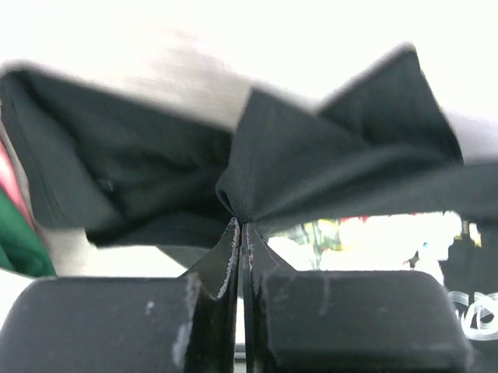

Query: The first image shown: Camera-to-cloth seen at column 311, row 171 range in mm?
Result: 242
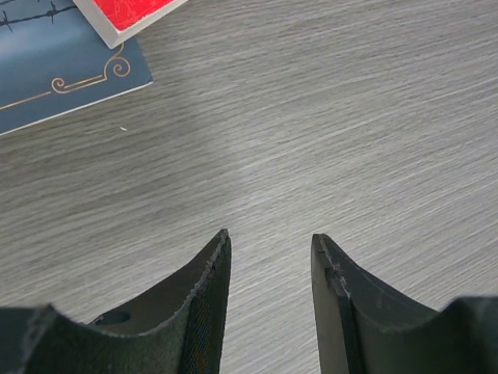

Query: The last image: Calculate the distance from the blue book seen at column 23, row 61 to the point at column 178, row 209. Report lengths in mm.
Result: 93
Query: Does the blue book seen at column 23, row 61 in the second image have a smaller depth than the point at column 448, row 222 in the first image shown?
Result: yes
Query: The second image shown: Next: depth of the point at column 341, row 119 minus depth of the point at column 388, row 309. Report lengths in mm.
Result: 160
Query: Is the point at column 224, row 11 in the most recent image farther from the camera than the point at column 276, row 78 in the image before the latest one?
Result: no
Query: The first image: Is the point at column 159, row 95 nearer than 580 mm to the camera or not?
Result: yes
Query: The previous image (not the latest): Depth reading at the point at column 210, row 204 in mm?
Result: 254
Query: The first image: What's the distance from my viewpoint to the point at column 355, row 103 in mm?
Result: 263
